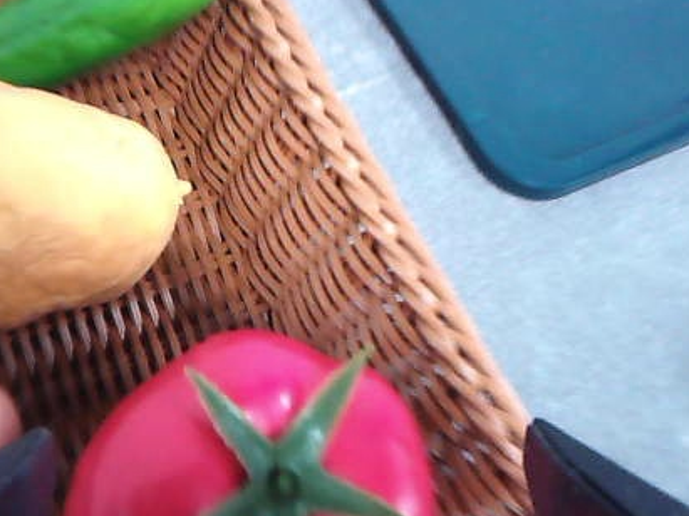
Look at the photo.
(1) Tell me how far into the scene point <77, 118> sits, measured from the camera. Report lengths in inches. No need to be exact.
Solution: approx. 8 inches
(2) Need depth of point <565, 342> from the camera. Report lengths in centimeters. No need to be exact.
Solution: approx. 26 centimeters
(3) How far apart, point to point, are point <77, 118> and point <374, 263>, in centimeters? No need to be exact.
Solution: approx. 9 centimeters
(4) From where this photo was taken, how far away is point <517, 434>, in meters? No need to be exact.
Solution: approx. 0.18 meters
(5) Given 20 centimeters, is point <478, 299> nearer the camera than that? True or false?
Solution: false
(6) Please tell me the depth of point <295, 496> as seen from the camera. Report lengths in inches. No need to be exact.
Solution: approx. 6 inches
